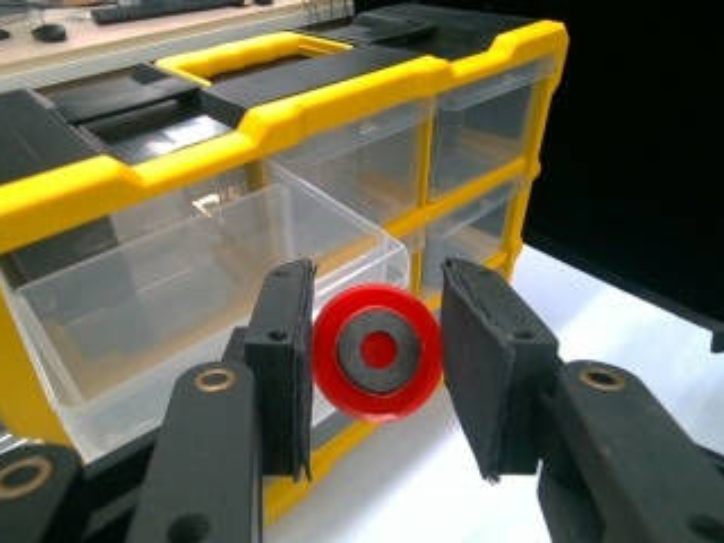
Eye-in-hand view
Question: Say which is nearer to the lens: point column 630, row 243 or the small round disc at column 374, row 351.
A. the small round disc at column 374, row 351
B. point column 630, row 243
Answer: A.

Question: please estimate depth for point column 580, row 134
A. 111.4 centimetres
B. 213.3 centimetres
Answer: A.

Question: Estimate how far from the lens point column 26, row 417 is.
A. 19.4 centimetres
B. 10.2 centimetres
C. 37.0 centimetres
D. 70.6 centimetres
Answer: A.

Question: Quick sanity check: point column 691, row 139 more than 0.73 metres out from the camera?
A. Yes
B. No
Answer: A.

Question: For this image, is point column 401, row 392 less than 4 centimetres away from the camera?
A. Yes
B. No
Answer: B.

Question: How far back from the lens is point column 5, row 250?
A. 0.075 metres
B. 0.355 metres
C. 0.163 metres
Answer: C.

